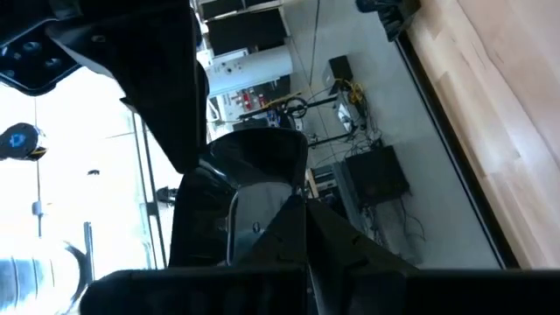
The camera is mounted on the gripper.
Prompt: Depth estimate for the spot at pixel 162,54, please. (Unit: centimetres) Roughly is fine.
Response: Maybe 14 centimetres.

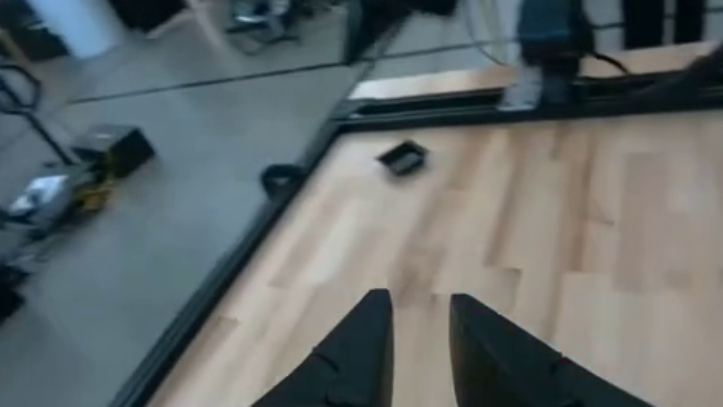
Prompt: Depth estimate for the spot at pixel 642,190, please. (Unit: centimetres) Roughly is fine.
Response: Maybe 54 centimetres.

